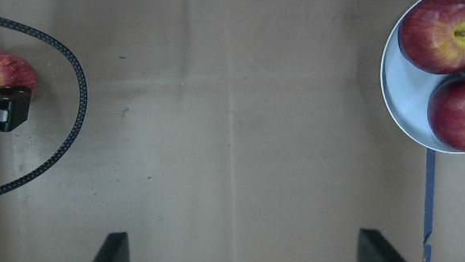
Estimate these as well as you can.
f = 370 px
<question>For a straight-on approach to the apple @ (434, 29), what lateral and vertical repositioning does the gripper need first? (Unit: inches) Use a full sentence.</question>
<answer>You point straight at the apple @ (434, 29) after moving 7.8 inches right and 4.4 inches up.</answer>
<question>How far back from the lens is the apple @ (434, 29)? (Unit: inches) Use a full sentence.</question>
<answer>The picture puts the apple @ (434, 29) at a depth of 13.9 inches.</answer>
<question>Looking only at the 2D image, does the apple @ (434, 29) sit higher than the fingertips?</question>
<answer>Yes.</answer>
